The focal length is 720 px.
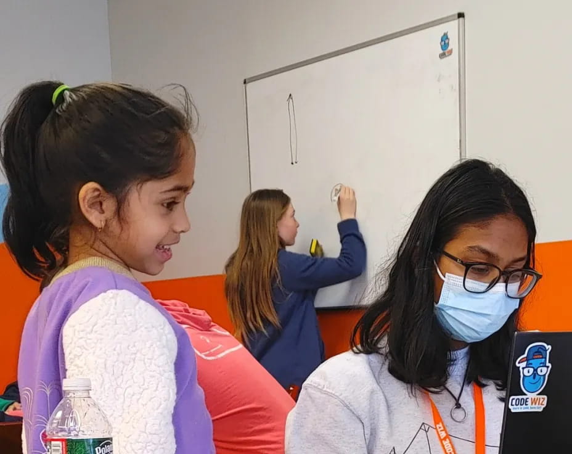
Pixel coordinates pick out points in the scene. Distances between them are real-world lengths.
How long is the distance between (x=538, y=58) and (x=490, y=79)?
0.58ft

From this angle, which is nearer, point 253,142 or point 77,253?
point 77,253

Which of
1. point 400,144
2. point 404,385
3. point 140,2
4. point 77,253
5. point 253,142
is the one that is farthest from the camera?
point 140,2

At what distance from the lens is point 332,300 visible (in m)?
3.00

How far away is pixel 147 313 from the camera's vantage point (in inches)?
34.9

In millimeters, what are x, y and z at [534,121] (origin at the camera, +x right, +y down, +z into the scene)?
(809, -342, 2336)

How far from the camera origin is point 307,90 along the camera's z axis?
10.2 feet

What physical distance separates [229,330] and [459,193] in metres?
2.42

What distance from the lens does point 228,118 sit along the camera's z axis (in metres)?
3.54

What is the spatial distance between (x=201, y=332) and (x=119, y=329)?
53cm

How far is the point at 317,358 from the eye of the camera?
2895 millimetres

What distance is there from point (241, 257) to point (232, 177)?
689 millimetres

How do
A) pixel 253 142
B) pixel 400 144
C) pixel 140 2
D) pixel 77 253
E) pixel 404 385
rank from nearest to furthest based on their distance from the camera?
pixel 77 253, pixel 404 385, pixel 400 144, pixel 253 142, pixel 140 2

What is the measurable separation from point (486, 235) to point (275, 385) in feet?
1.81

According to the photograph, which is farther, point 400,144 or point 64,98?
point 400,144

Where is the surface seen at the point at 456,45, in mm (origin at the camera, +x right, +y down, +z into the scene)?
(604, -641, 2543)

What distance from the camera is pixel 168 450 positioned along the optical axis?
0.83m

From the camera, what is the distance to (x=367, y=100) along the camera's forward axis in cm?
286

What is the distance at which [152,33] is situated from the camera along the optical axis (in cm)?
404

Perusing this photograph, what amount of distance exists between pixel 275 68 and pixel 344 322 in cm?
119

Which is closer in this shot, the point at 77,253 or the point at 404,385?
the point at 77,253

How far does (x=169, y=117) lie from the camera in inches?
40.2

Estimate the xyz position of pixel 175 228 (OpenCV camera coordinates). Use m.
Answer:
(-0.16, 0.00, 1.01)
